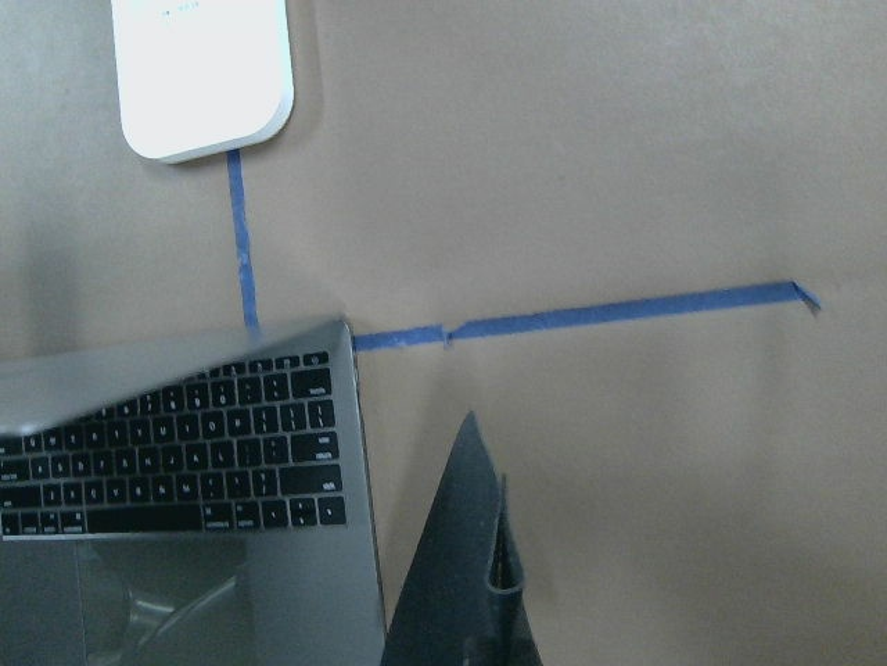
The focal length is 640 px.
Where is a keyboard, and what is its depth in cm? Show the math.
Position in the image: (229, 450)
Edges: (159, 389), (174, 530)
Span in pixels = √((174 - 159)² + (530 - 389)²) = 142 px
Physical span ≈ 9.1 cm
Depth = focal length × physical span / span in pixels = 640 × 9.1 / 142 = 41.0 cm
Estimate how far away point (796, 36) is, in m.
0.31
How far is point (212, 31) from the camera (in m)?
0.40
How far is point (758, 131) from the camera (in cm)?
31.4
